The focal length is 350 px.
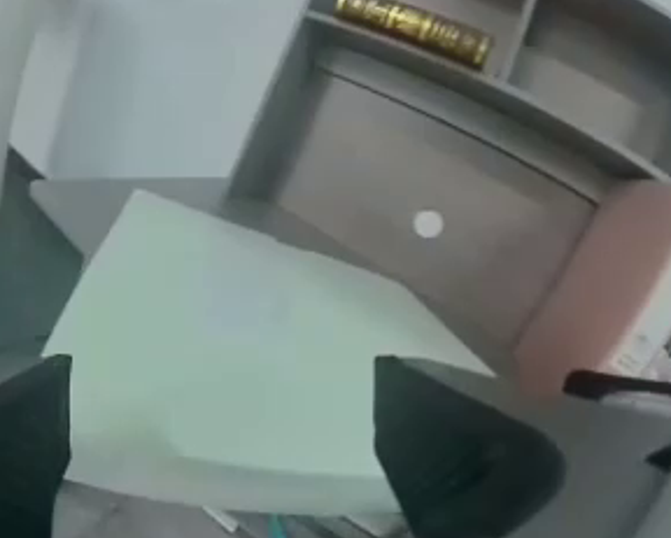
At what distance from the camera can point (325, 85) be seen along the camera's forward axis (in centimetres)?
60.1

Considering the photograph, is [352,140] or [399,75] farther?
[352,140]

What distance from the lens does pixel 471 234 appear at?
24.31 inches

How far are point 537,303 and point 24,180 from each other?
1.503 metres

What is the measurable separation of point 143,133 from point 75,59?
41.0 centimetres

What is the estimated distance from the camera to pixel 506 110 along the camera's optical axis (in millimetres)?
512

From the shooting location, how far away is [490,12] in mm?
512

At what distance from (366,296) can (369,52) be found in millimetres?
421

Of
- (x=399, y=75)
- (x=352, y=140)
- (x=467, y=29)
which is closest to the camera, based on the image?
(x=467, y=29)

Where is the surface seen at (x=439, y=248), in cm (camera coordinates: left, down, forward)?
(-18.1, -3.3, 63.6)

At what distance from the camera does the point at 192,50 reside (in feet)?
2.150

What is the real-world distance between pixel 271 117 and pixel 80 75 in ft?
2.420

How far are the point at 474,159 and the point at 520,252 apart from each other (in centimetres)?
17.4

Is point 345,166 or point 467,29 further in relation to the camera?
point 345,166

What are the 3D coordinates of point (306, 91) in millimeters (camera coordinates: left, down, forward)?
(42, -326, 603)

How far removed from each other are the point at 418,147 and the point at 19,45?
0.915 metres

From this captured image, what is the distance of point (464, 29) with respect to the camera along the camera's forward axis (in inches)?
15.73

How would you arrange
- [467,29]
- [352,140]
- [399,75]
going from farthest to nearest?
[352,140] > [399,75] > [467,29]

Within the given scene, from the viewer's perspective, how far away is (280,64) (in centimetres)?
48.3

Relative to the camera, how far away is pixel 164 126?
2.366 feet

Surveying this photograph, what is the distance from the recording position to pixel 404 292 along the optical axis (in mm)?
432

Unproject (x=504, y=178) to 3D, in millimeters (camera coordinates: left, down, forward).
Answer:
(-286, -140, 581)

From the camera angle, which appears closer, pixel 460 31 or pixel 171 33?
pixel 460 31
